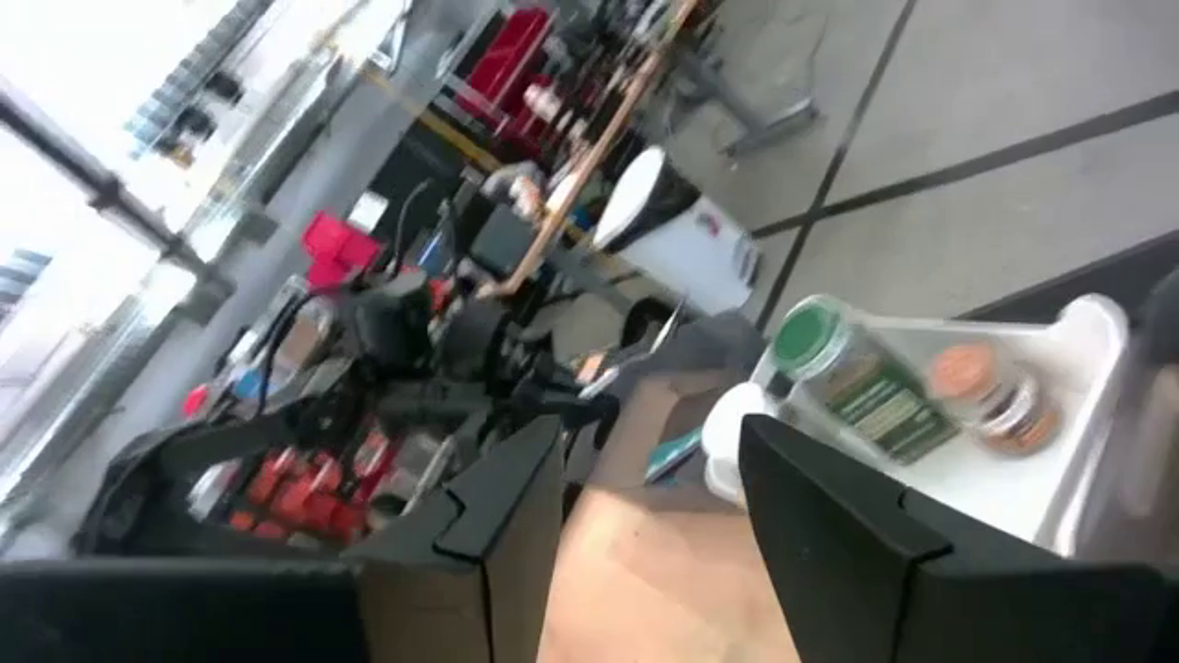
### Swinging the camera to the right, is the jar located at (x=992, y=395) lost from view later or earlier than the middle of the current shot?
Later.

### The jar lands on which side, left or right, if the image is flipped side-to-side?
Left.

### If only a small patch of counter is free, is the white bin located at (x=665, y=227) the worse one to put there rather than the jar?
Yes.

